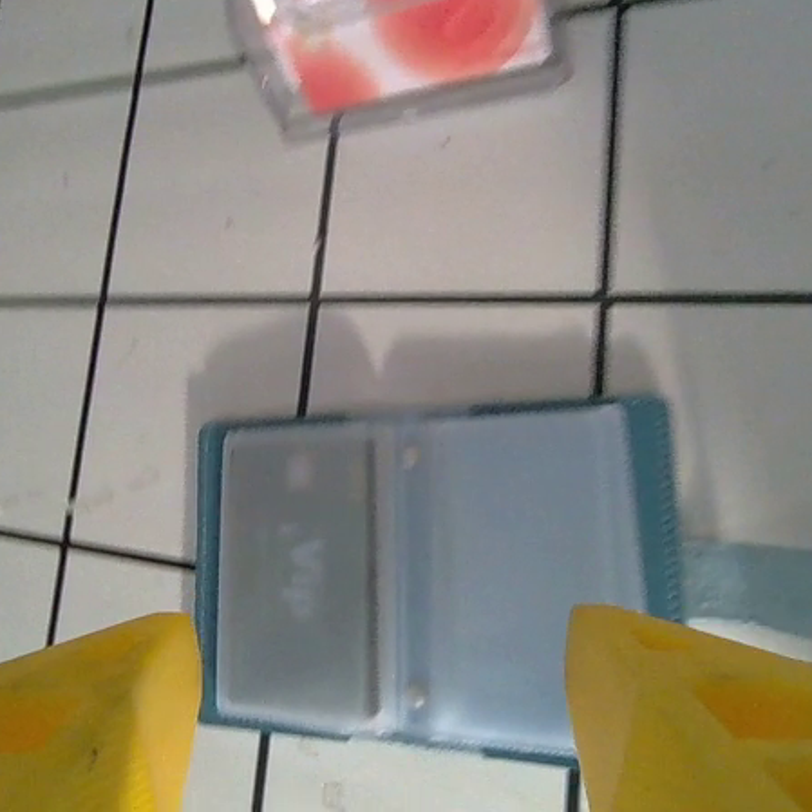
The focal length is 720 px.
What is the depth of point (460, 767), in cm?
21.2
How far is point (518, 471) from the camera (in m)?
0.214
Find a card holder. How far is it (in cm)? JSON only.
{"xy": [396, 563], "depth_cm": 22.2}
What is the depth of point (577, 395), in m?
0.218
